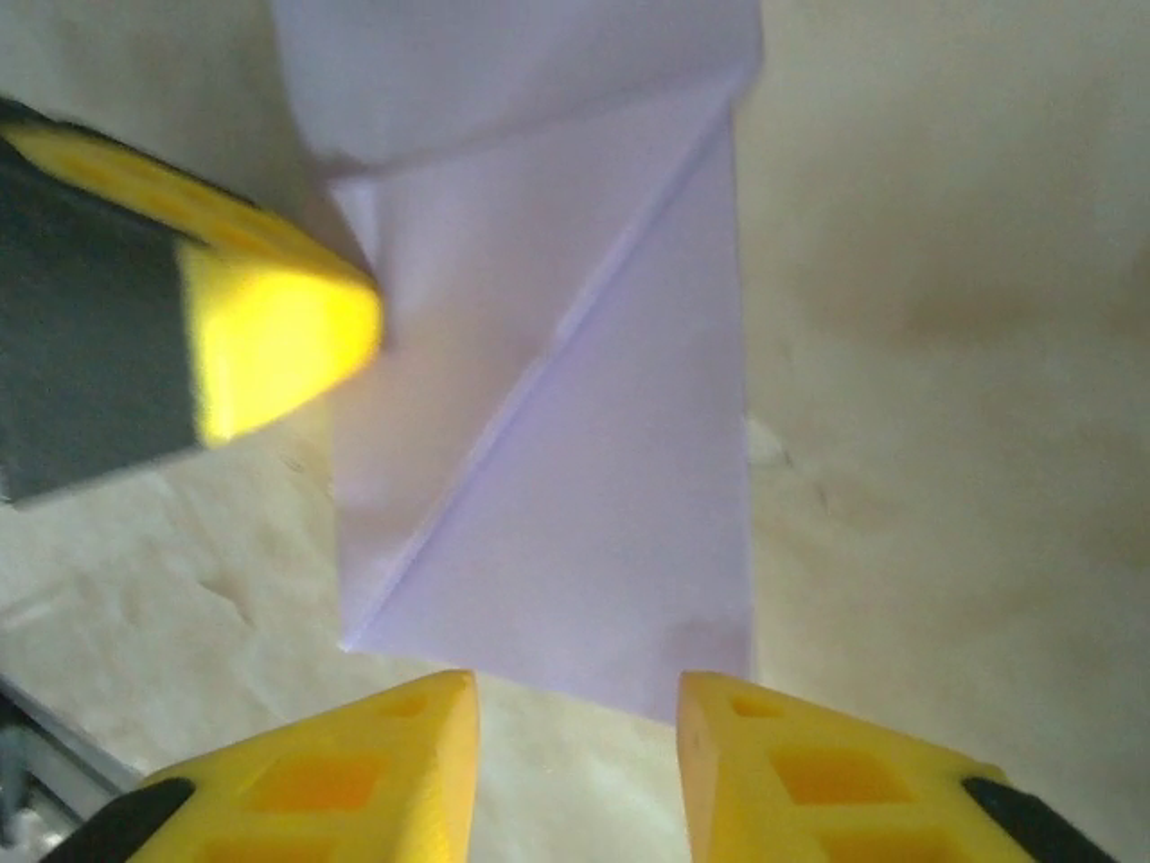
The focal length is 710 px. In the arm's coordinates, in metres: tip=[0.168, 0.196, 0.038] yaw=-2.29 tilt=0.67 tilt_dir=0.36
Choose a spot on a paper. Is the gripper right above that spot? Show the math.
Paper: pixel (541, 484)
Where the gripper would land: (682, 628)
Gap right in the picture ≈ -0.028 m
Gap up in the picture ≈ 0.022 m
Picture right, in the arm's axes = (cos(yaw), sin(yaw)) = (cos(-2.29), sin(-2.29)) = (-0.659, -0.752)
Picture up, in the arm's axes = (-sin(yaw), cos(yaw)) = (0.752, -0.659)
Move = gap right × picture right + gap up × picture up = -0.028 × (-0.659, -0.752) + 0.022 × (0.752, -0.659) = (0.035, 0.007) m
Goal = tip + move = (0.168, 0.196) + (0.035, 0.007) = (0.203, 0.203) m
Distance to move = √(0.035² + 0.007²) = 0.036 m
Lined up (within 0.02 m)? 0.036 ≥ 0.02, so no
